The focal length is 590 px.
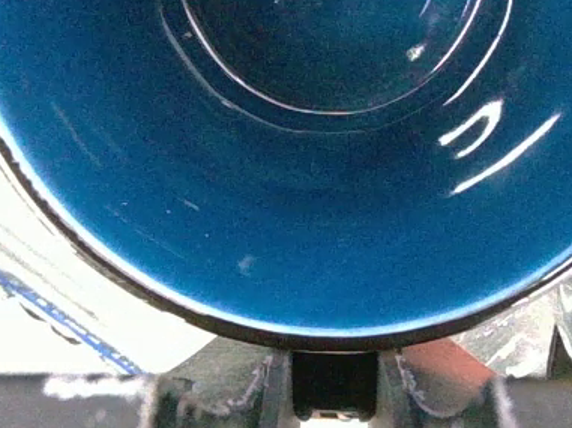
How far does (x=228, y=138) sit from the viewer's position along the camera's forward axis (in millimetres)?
125

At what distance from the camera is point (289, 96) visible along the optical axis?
0.466 ft

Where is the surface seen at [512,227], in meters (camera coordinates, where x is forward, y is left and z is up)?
(0.090, -0.036, -0.002)

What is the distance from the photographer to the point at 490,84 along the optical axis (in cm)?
11.9

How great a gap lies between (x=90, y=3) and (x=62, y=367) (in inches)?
8.01

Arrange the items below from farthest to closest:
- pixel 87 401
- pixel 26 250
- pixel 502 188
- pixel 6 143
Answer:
1. pixel 26 250
2. pixel 502 188
3. pixel 6 143
4. pixel 87 401

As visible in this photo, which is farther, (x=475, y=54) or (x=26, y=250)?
(x=26, y=250)

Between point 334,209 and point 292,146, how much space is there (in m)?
0.026

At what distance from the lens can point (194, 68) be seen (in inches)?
5.21

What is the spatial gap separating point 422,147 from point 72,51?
7.0cm

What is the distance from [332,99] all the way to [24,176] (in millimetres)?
82

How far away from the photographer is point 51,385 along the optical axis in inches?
1.44

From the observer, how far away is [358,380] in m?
0.094

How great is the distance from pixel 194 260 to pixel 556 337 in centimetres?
18.6

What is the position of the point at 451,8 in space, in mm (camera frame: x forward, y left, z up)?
(134, -39, 48)

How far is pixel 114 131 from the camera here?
9.8cm

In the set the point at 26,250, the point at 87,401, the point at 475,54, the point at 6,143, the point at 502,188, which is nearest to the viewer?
the point at 87,401

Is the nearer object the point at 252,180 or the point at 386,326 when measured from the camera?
the point at 386,326

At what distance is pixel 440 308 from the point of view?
83 millimetres

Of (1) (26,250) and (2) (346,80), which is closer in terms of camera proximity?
(2) (346,80)

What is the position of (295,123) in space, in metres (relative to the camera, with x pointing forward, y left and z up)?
(0.139, -0.002, 0.021)

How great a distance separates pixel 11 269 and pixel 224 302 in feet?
0.628

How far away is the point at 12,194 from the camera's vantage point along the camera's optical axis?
231 millimetres
